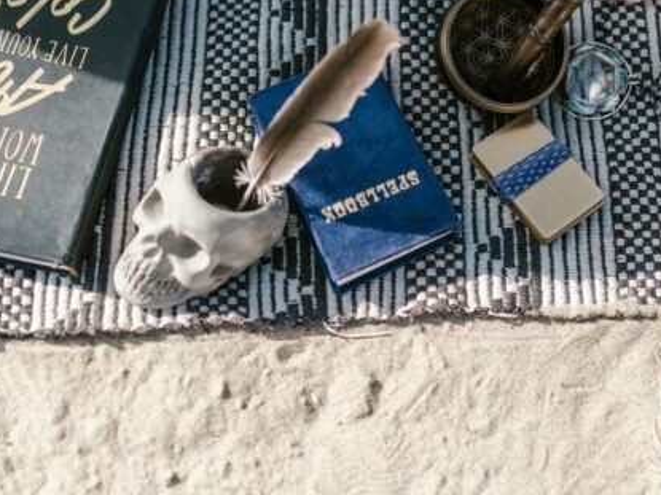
Based on the photo, the length of the blue velvet book is estimated at 5.1 inches.
The width across the blue velvet book works out to 3.2 inches.
A gripper closing on the white skull needs an opening of about 2.8 inches.
The true length of the white skull, not its pixel size, is 4.3 inches.
